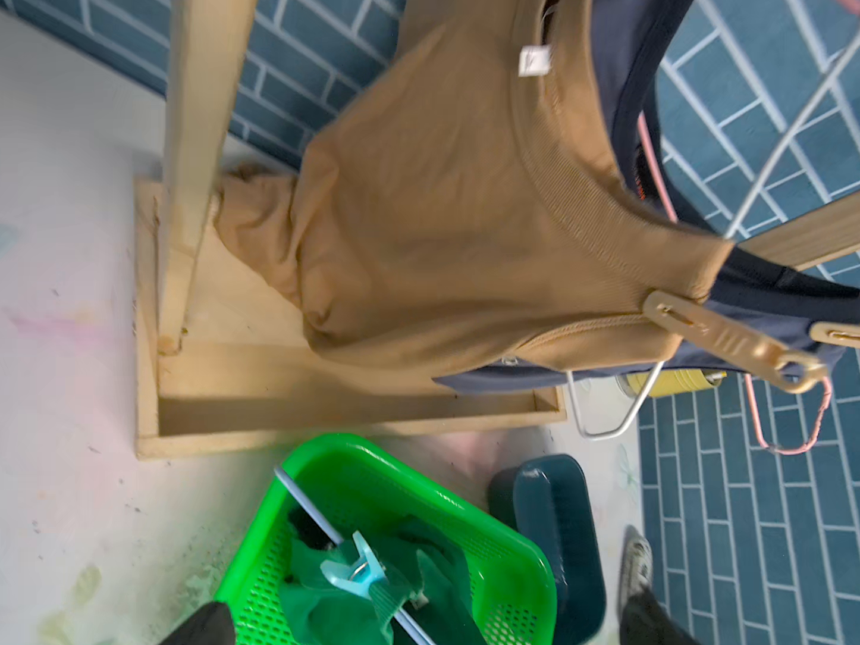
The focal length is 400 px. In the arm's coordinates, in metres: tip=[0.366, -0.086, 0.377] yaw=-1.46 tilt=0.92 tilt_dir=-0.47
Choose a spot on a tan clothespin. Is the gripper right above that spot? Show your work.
Tan clothespin: pixel (730, 339)
Spot straight below the gripper: (202, 520)
Gap right in the picture ≈ 0.145 m
Gap up in the picture ≈ 0.083 m
Picture right, in the arm's axes = (cos(yaw), sin(yaw)) = (cos(-1.46), sin(-1.46)) = (0.111, -0.994)
Picture up, in the arm's axes = (-sin(yaw), cos(yaw)) = (0.994, 0.111)
Move = gap right × picture right + gap up × picture up = 0.145 × (0.111, -0.994) + 0.083 × (0.994, 0.111) = (0.099, -0.135) m
Target = tip + move = (0.366, -0.086) + (0.099, -0.135) = (0.465, -0.221) m
Distance to move = √(0.099² + (-0.135)²) = 0.167 m
Lined up (within 0.02 m)? 0.167 ≥ 0.02, so no
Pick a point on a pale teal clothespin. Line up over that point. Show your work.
Pale teal clothespin: pixel (357, 567)
Spot straight below the gripper: (202, 520)
Gap right in the picture ≈ 0.085 m
Gap up in the picture ≈ -0.027 m
Picture right, in the arm's axes = (cos(yaw), sin(yaw)) = (cos(-1.46), sin(-1.46)) = (0.111, -0.994)
Picture up, in the arm's axes = (-sin(yaw), cos(yaw)) = (0.994, 0.111)
Move = gap right × picture right + gap up × picture up = 0.085 × (0.111, -0.994) + (-0.027) × (0.994, 0.111) = (-0.017, -0.087) m
Target = tip + move = (0.366, -0.086) + (-0.017, -0.087) = (0.349, -0.173) m
Distance to move = √((-0.017)² + (-0.087)²) = 0.089 m
Lined up already (within 0.02 m)? 0.089 ≥ 0.02, so no
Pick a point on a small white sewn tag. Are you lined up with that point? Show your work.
Small white sewn tag: pixel (534, 60)
Spot straight below the gripper: (202, 520)
Gap right in the picture ≈ 0.094 m
Gap up in the picture ≈ 0.244 m
Picture right, in the arm's axes = (cos(yaw), sin(yaw)) = (cos(-1.46), sin(-1.46)) = (0.111, -0.994)
Picture up, in the arm's axes = (-sin(yaw), cos(yaw)) = (0.994, 0.111)
Move = gap right × picture right + gap up × picture up = 0.094 × (0.111, -0.994) + 0.244 × (0.994, 0.111) = (0.253, -0.066) m
Target = tip + move = (0.366, -0.086) + (0.253, -0.066) = (0.619, -0.152) m
Distance to move = √(0.253² + (-0.066)²) = 0.261 m
Lined up (within 0.02 m)? 0.261 ≥ 0.02, so no
